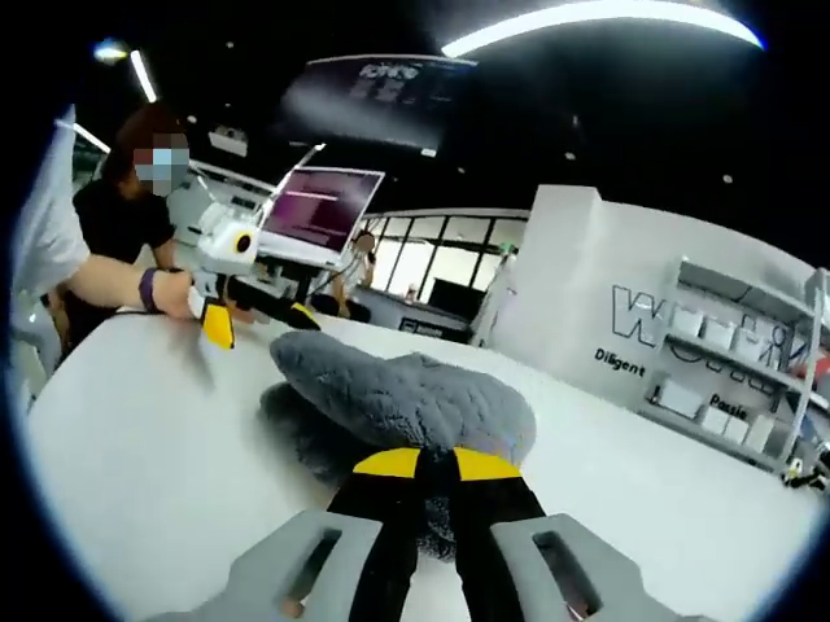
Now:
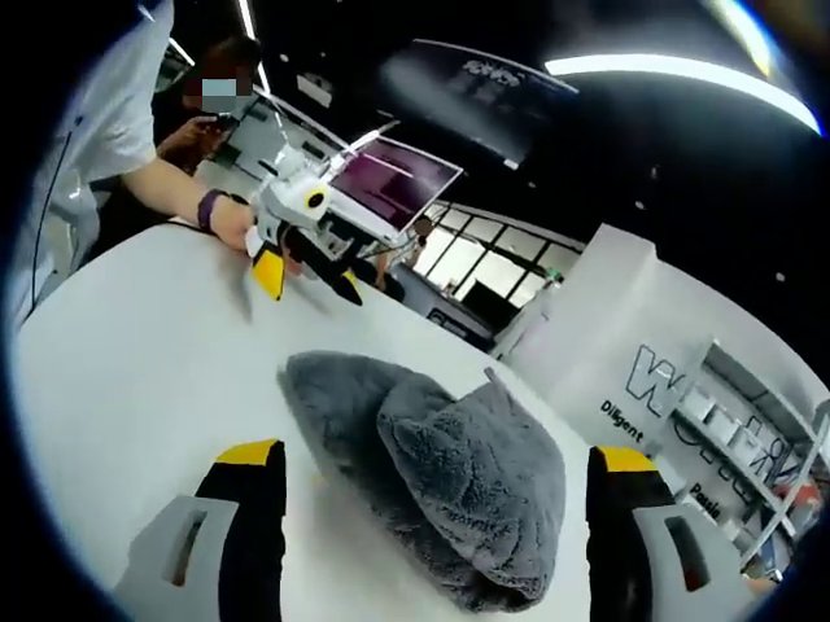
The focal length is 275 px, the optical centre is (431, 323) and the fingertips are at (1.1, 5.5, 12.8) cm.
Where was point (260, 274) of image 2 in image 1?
[209, 331]
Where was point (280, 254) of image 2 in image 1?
[224, 305]
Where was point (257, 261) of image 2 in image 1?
[204, 319]
